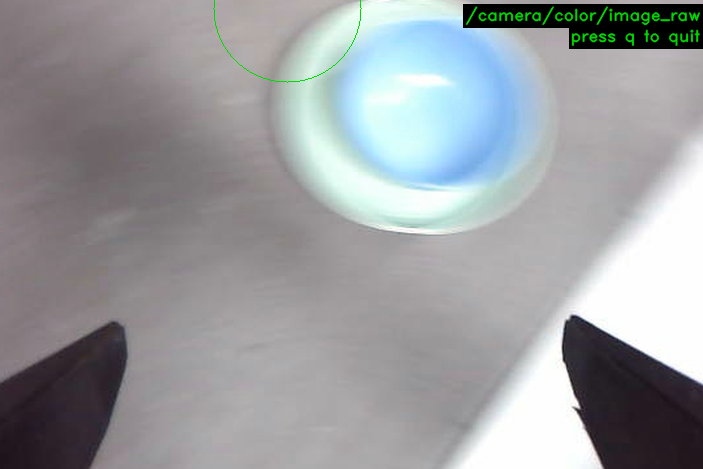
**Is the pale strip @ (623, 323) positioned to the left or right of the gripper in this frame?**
right

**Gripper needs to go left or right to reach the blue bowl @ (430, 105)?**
right

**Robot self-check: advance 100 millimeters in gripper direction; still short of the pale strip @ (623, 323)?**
yes

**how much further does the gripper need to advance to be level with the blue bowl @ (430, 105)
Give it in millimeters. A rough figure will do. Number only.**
376

